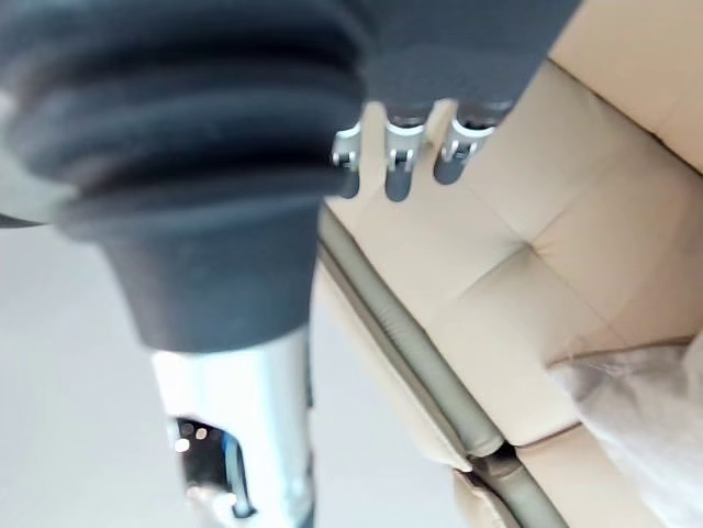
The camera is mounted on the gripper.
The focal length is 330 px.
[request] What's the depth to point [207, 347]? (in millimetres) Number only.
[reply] 71
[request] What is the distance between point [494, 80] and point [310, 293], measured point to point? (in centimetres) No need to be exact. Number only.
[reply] 7
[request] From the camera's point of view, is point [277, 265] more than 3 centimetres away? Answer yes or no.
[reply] Yes
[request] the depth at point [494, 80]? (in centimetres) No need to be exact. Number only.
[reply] 8
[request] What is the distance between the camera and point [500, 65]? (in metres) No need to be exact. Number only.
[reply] 0.07
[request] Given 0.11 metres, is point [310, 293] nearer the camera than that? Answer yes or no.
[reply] Yes
